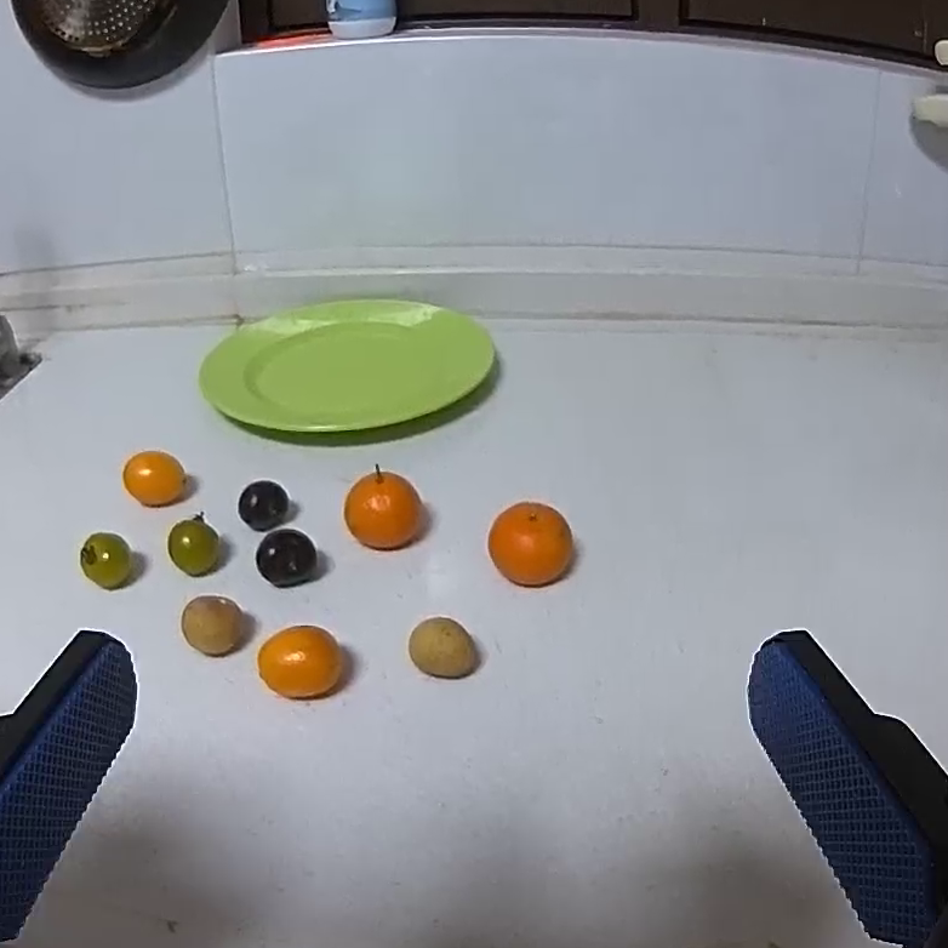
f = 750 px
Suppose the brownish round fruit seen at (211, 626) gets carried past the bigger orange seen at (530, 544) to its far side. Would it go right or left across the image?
right
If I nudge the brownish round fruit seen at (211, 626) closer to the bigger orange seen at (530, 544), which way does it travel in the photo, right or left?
right
